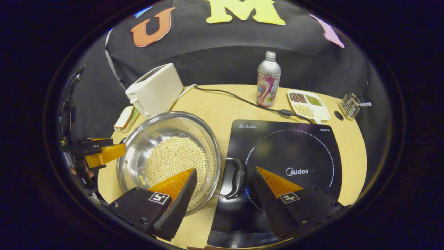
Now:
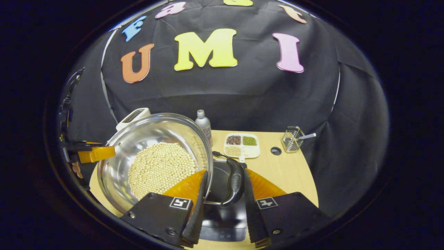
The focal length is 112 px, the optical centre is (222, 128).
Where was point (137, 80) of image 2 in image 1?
[154, 41]
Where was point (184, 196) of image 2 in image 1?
on the gripper
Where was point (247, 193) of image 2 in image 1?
on the gripper
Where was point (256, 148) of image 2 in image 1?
[325, 110]
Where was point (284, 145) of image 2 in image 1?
[345, 111]
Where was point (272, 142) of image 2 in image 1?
[332, 105]
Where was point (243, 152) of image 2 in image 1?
[314, 113]
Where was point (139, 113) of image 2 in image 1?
[162, 70]
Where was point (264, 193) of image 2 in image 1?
on the gripper
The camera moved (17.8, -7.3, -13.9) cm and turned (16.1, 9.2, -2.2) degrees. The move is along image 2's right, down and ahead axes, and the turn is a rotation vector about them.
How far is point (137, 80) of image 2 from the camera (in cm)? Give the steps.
In image 1: (154, 41)
Lens distortion: too large to triangulate
Depth: about 53.2 cm
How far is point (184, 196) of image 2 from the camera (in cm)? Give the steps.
In image 1: it moves with the camera, so can't triangulate
Depth: about 7.5 cm
